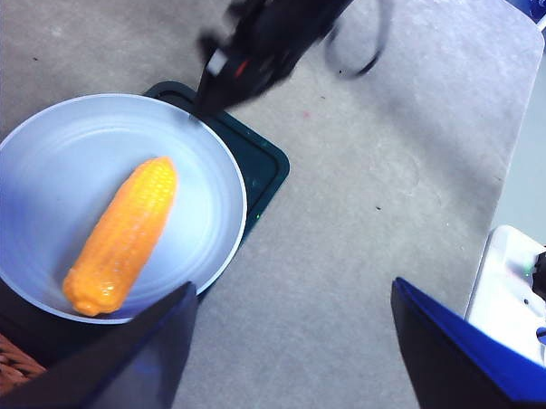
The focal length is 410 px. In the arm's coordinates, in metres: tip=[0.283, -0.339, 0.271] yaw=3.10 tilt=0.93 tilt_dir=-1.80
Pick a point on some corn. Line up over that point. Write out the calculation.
Corn: at (117, 251)
Going straight down, the gripper lands at: (222, 387)
Offset right in the picture ≈ -0.090 m
Offset up in the picture ≈ 0.082 m
Picture right, in the arm's axes = (cos(yaw), sin(yaw)) = (cos(3.10), sin(3.10)) = (-0.999, 0.042)
Picture up, in the arm's axes = (-sin(yaw), cos(yaw)) = (-0.042, -0.999)
Move = offset right × picture right + offset up × picture up = -0.090 × (-0.999, 0.042) + 0.082 × (-0.042, -0.999) = (0.086, -0.086) m
Target = tip + move = (0.283, -0.339) + (0.086, -0.086) = (0.369, -0.425) m
Length of the move = √(0.086² + (-0.086)²) = 0.122 m
Lined up before the move (within 0.02 m)? 0.122 ≥ 0.02, so no
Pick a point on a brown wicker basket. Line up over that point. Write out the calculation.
Brown wicker basket: at (18, 367)
Going straight down, the gripper lands at: (222, 387)
Offset right in the picture ≈ -0.127 m
Offset up in the picture ≈ 0.000 m
Picture right, in the arm's axes = (cos(yaw), sin(yaw)) = (cos(3.10), sin(3.10)) = (-0.999, 0.042)
Picture up, in the arm's axes = (-sin(yaw), cos(yaw)) = (-0.042, -0.999)
Move = offset right × picture right + offset up × picture up = -0.127 × (-0.999, 0.042) + 0.000 × (-0.042, -0.999) = (0.127, -0.005) m
Target = tip + move = (0.283, -0.339) + (0.127, -0.005) = (0.410, -0.344) m
Length of the move = √(0.127² + (-0.005)²) = 0.127 m
Lined up before the move (within 0.02 m)? 0.127 ≥ 0.02, so no
